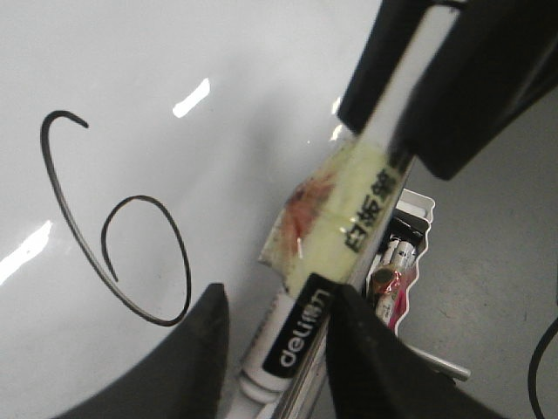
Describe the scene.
Dark gripper fingers hold a whiteboard marker with a pale body and black printed labels in front of a shiny pale surface. A dark curved line loops across the left side of that surface. At the right, a small white container holds several items against a grey background.
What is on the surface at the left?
A dark, looping curved line
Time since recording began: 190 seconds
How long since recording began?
It has been 190 seconds since recording began.
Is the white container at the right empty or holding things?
Holding things
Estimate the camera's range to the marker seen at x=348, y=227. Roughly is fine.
11cm
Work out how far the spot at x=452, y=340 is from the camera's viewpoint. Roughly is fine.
111cm
